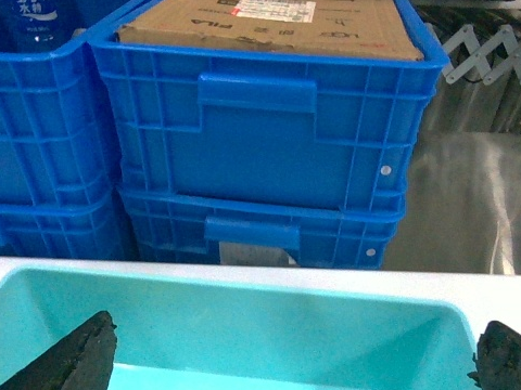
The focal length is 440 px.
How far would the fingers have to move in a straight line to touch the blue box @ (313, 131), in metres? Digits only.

0.329

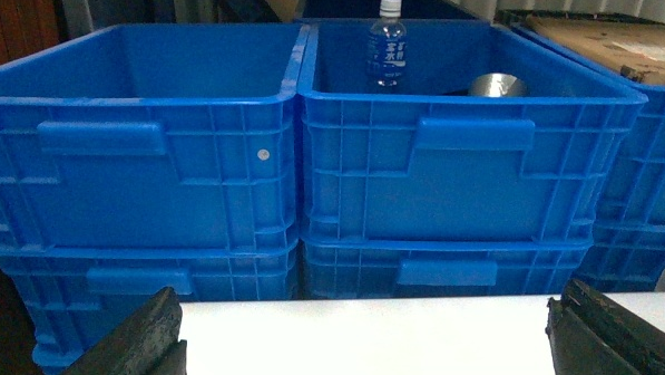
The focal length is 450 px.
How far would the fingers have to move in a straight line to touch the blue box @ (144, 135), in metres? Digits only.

0.324

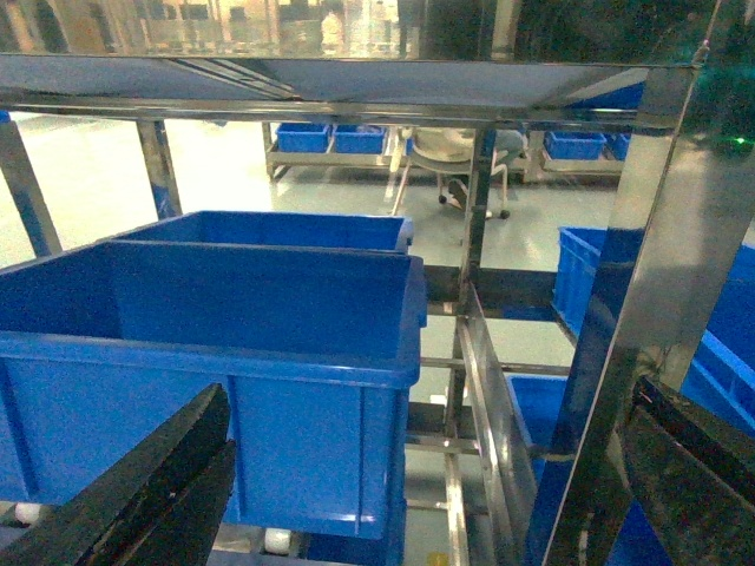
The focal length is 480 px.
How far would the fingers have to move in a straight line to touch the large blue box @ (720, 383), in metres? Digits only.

0.389

